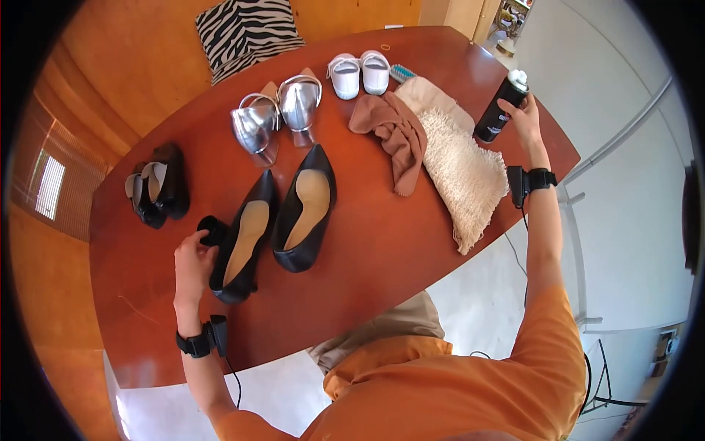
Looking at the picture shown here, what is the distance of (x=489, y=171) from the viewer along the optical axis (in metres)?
0.396

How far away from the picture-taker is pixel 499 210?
0.371m

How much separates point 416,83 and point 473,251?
1.251 feet

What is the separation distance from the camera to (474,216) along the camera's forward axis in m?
0.345

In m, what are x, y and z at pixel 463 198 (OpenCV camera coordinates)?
(0.194, -0.034, 0.369)

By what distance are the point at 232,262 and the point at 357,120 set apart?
1.117ft

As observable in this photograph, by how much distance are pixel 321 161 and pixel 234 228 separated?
0.192 metres

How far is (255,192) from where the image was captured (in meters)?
0.376

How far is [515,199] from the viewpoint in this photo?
0.332m

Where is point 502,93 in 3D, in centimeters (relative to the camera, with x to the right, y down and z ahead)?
(27.8, -23.4, 31.1)

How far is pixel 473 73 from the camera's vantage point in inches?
49.09

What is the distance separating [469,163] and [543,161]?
0.160 m

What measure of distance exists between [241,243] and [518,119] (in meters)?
0.517

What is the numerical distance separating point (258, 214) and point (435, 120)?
38.5 centimetres

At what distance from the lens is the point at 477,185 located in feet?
1.254

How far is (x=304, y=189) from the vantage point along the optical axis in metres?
0.387

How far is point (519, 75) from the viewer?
25.8cm

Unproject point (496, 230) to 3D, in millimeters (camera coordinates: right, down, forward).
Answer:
(274, 25, 376)
